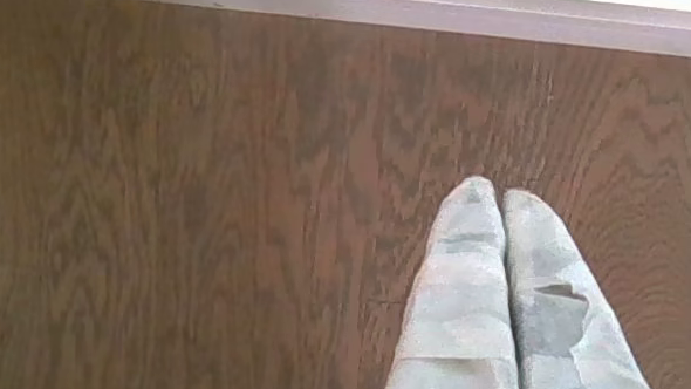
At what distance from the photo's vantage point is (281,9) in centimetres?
64.8

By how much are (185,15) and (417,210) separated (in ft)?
0.83

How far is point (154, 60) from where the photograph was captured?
65.1 cm

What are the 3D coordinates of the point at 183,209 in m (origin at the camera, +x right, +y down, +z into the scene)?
(-0.130, 0.013, 0.631)

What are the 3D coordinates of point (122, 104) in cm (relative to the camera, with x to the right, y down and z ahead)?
(-18.1, -7.2, 64.7)

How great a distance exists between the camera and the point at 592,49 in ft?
2.11

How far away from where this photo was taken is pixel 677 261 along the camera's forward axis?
60.8 centimetres

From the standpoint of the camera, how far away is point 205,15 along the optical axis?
0.65 m

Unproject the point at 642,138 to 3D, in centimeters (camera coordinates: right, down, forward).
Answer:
(25.3, -4.8, 62.6)

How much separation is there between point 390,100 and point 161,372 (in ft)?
0.95

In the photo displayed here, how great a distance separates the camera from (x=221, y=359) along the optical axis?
612 millimetres

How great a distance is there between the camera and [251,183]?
630 mm

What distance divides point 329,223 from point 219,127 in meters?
0.12

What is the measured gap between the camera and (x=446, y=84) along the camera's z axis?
63.8 centimetres

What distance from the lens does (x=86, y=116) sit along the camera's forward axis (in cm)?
64.8

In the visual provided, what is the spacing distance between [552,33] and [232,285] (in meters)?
0.34

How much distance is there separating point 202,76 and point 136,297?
188 millimetres

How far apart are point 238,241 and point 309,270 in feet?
0.20
